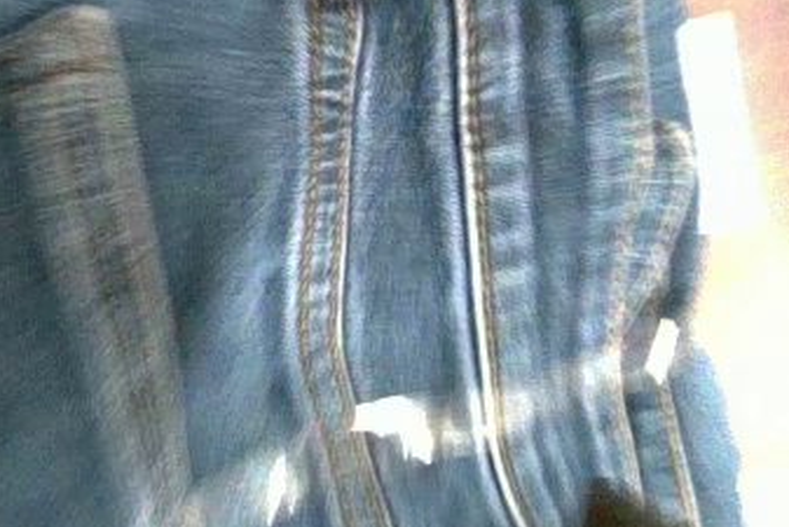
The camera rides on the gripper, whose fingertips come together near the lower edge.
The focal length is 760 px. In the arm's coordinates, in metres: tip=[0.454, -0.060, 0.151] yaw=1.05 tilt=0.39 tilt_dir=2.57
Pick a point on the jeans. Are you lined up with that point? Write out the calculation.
Jeans: at (328, 303)
Going straight down, the gripper lands at: (275, 405)
Offset right in the picture ~ 0.011 m
Offset up in the picture ~ 0.020 m
Picture right, in the arm's axes = (cos(yaw), sin(yaw)) = (cos(1.05), sin(1.05)) = (0.498, 0.867)
Picture up, in the arm's axes = (-sin(yaw), cos(yaw)) = (-0.867, 0.498)
Move = offset right * picture right + offset up * picture up = 0.011 * (0.498, 0.867) + 0.020 * (-0.867, 0.498) = (-0.012, 0.019) m
New position = tip + move = (0.454, -0.060) + (-0.012, 0.019) = (0.442, -0.041) m
Distance to move = sqrt((-0.012)**2 + 0.019**2) = 0.022 m
Lined up (within 0.02 m)? 0.022 >= 0.02, so no
